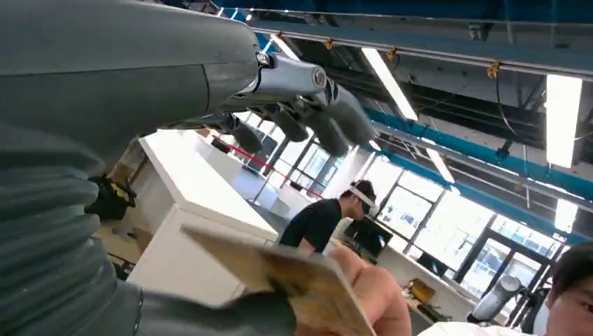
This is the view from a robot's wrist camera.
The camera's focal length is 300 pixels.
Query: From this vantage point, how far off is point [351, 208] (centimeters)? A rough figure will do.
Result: 205
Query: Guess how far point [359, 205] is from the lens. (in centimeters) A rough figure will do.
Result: 206
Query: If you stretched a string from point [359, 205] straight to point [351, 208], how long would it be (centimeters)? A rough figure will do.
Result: 6
